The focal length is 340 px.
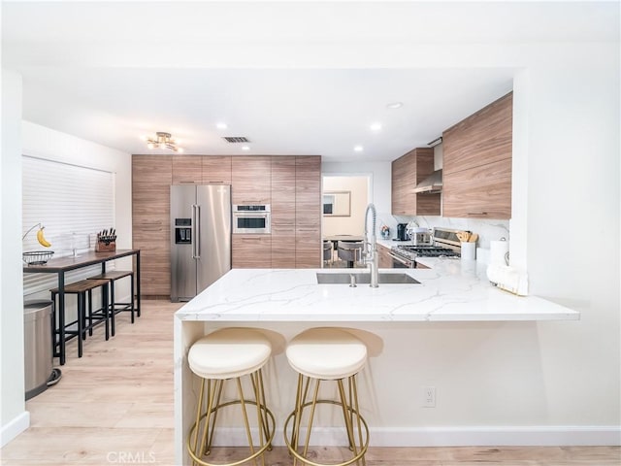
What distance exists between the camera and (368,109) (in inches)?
109

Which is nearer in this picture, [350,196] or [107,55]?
[107,55]

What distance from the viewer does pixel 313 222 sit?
5.04 metres

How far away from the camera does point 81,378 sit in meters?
2.75

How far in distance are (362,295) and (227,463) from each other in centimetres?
117

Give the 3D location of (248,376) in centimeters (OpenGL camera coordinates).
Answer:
(-37, -85, -199)

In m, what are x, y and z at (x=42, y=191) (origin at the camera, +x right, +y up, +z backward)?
(-2.76, 0.42, -3.45)

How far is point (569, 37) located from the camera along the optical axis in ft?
6.05

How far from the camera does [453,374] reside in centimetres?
196

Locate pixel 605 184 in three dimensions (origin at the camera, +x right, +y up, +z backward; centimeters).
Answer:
(169, 27, -192)

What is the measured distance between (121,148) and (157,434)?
12.2 ft

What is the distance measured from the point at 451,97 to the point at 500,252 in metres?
1.16

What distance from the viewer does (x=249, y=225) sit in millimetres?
5016

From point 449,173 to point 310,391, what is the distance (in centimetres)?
238

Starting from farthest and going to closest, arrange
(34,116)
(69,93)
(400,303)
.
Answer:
(34,116), (69,93), (400,303)

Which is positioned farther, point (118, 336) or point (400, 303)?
point (118, 336)

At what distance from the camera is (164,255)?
200 inches

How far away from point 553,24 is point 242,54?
5.45 ft

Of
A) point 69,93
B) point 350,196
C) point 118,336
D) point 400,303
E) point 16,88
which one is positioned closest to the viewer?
point 400,303

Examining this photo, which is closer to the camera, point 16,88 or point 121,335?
point 16,88

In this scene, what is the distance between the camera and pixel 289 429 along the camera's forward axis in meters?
1.96

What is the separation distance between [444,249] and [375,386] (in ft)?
8.47

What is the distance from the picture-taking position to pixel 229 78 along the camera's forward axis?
6.95 feet
